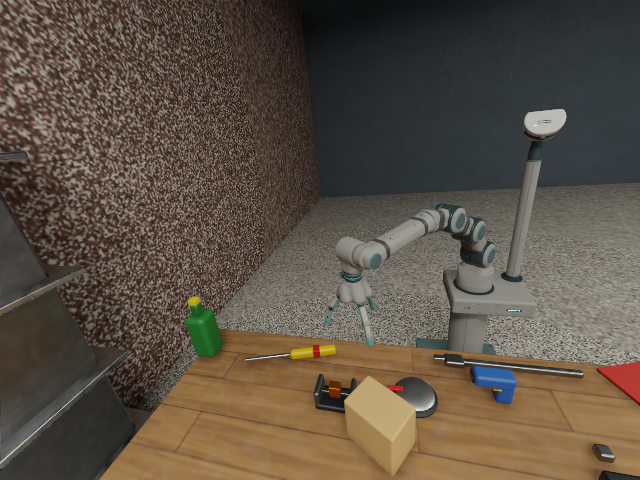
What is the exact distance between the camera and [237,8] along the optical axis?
10.576 ft

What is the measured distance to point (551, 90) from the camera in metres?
4.99

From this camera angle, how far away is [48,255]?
145.5 centimetres

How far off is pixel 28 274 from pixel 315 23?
20.889 feet

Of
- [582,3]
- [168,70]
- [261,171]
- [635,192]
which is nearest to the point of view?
[168,70]

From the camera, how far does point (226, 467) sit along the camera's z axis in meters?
0.83

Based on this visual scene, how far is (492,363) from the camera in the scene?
1.02m

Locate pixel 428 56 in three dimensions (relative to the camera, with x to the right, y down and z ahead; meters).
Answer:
(2.079, -3.516, 5.219)

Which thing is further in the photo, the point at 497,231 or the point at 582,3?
the point at 582,3

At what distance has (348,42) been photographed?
5435 millimetres

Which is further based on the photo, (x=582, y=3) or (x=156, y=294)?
(x=582, y=3)

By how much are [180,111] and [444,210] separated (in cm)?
237.9

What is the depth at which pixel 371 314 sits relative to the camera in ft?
8.46

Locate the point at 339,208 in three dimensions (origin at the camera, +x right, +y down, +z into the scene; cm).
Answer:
(41.9, -67.6, 584.6)

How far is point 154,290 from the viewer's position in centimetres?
209.5

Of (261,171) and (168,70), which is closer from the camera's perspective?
(168,70)

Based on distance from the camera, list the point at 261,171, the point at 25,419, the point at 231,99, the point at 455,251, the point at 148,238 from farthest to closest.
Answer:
1. the point at 261,171
2. the point at 455,251
3. the point at 231,99
4. the point at 148,238
5. the point at 25,419

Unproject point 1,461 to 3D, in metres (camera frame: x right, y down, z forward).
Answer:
(-1.019, 0.709, 0.871)

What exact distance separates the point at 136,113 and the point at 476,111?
5.83 meters

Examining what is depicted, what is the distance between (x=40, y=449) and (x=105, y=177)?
4.677ft

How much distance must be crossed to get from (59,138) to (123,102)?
0.53 meters

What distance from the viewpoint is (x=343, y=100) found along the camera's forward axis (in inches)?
231.42

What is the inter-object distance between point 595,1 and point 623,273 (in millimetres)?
4743
